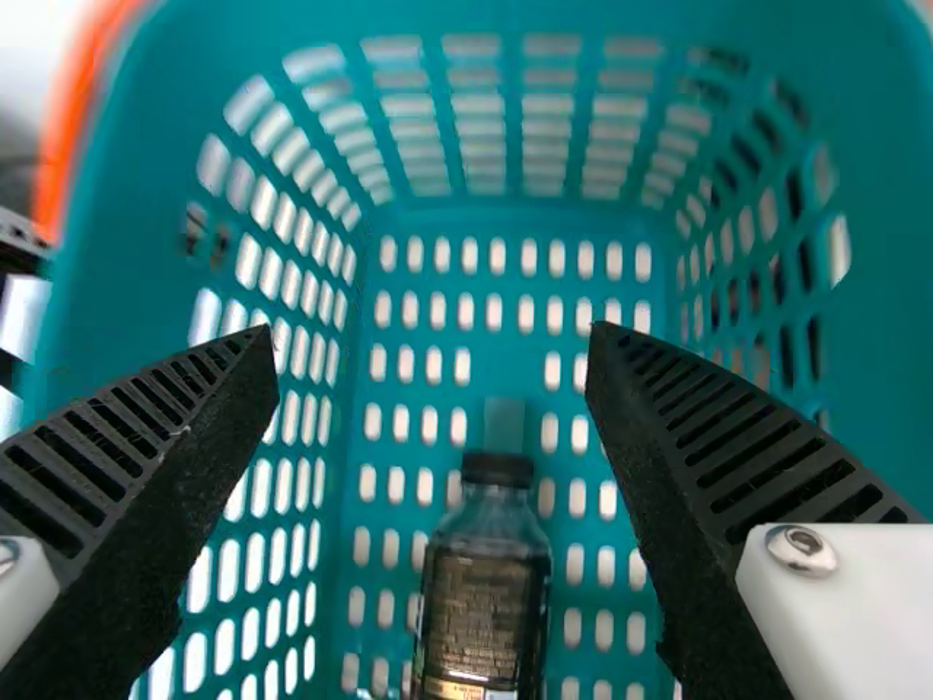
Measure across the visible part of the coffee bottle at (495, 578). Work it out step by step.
Physical size ~ 6.1 cm
Edge pixels: (424, 573), (549, 582)
Size in pixels = sqrt((549 - 424)**2 + (582 - 573)**2) = 125 px
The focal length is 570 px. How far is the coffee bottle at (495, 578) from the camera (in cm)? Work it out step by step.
Depth = focal length * physical size / size in pixels = 570 * 6.1 / 125 = 27.8 cm
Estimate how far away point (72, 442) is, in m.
0.09
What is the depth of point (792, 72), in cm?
21.2
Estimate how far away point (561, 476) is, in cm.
34.2
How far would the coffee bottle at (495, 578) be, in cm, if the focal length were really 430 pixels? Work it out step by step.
Depth = focal length * physical size / size in pixels = 430 * 6.1 / 125 = 21.0 cm
